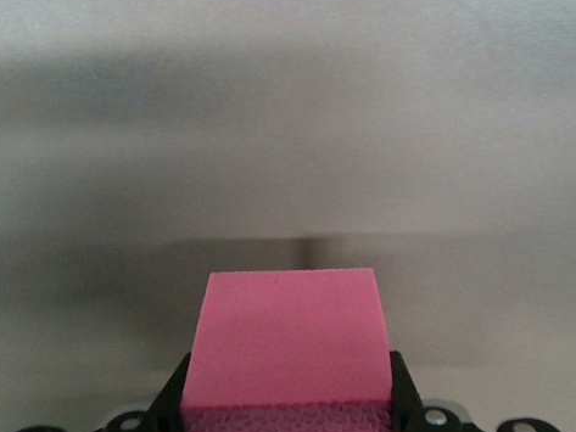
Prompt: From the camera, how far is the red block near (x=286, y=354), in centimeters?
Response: 13.8 cm

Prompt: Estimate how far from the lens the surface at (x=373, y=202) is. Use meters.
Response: 0.207 m

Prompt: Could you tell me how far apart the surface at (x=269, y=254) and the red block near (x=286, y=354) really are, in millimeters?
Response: 88 mm

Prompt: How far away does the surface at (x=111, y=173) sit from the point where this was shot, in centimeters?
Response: 21.9 cm

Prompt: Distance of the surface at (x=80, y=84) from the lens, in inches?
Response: 8.1 in

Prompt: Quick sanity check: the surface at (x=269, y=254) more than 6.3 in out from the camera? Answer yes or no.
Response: yes

